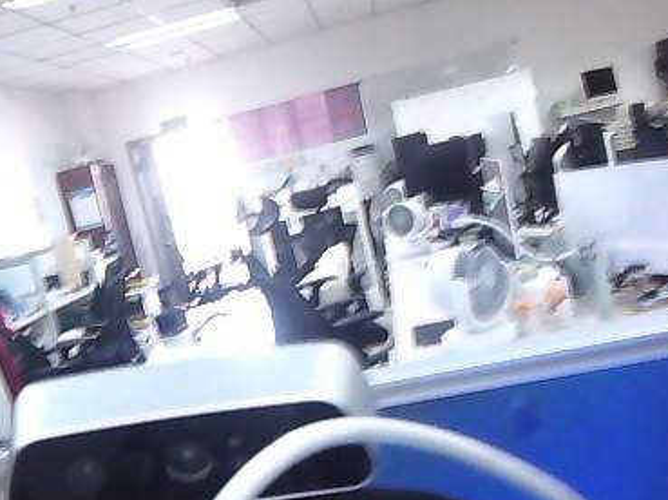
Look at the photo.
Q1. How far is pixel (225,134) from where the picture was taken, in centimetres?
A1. Estimated at 665.0 cm.

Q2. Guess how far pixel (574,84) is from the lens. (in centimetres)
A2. I'd say 677.1 cm.

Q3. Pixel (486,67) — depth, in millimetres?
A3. Close to 6794 mm.

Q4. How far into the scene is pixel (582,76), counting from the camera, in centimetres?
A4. Roughly 677.2 cm from the viewpoint.

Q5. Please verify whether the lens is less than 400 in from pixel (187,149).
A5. Yep.

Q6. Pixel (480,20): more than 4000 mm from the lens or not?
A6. Yep.

